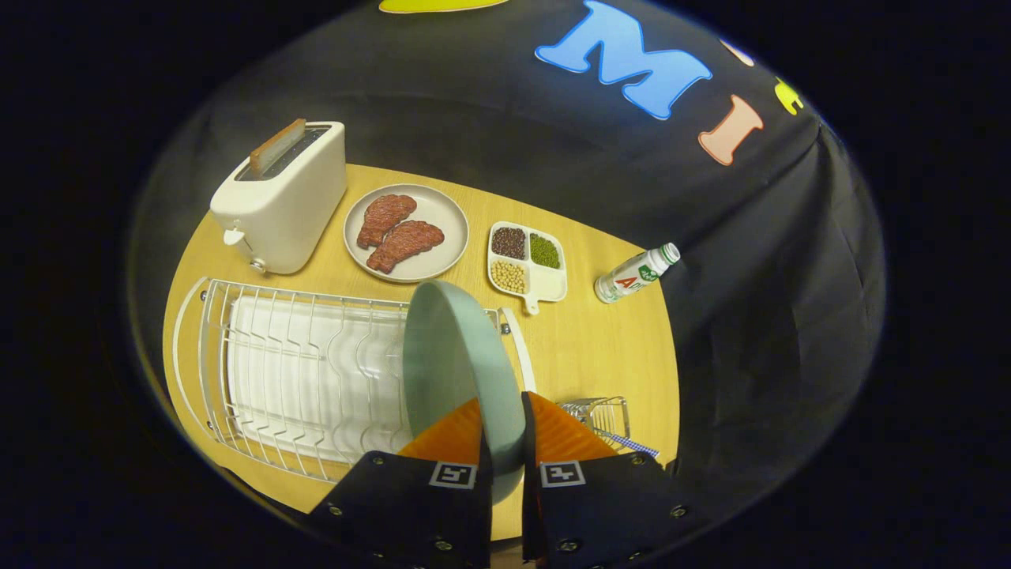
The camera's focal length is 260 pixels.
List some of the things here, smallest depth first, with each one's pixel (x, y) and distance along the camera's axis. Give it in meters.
steak: [408, 239]; 0.361 m
steak: [385, 212]; 0.363 m
white bottle: [645, 268]; 0.411 m
round white plate: [434, 207]; 0.420 m
white divided dish: [543, 284]; 0.449 m

